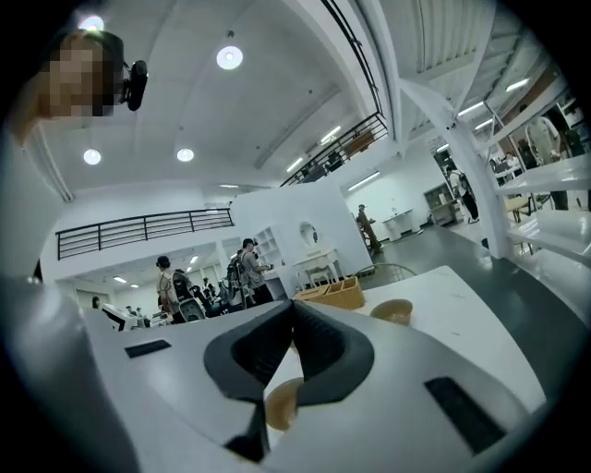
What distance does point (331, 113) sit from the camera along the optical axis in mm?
4342

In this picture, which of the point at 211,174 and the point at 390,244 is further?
the point at 211,174

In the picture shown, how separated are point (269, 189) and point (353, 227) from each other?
230.8 centimetres

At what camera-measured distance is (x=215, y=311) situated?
2638 millimetres

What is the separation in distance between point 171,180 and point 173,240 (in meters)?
2.350

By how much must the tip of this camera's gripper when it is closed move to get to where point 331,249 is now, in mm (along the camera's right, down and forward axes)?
(729, 315, 2597)

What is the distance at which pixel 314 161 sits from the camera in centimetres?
458.3

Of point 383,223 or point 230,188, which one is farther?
point 230,188

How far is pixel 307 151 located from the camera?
5.929 metres

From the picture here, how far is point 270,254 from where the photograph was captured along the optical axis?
369.0 centimetres

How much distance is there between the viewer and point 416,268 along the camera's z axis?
1.723m

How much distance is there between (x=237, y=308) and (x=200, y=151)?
16.730ft

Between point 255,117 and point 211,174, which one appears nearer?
point 255,117

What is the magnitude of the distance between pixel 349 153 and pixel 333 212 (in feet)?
7.484

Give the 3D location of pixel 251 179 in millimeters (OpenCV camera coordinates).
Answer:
(-1906, -2285, 5768)

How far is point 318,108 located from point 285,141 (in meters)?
1.852

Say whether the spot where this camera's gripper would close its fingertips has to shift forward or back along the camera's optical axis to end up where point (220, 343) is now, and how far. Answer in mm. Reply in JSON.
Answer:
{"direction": "back", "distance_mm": 62}

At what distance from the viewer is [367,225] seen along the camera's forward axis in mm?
3616

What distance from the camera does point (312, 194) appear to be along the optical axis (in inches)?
116.54

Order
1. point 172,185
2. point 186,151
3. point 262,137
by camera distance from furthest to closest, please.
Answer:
point 262,137 > point 172,185 > point 186,151

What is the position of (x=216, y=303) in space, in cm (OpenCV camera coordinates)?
(-188.0, 173.2, 285.6)

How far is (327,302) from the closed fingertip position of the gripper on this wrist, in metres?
0.495

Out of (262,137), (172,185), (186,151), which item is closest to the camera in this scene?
(186,151)

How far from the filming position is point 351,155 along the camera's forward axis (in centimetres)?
363.7

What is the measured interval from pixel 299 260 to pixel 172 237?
3.725 m

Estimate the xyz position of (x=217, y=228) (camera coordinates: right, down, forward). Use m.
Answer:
(-2.622, -0.095, 4.348)

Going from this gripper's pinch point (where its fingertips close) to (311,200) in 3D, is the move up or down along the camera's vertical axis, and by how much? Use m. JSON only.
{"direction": "up", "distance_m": 0.743}
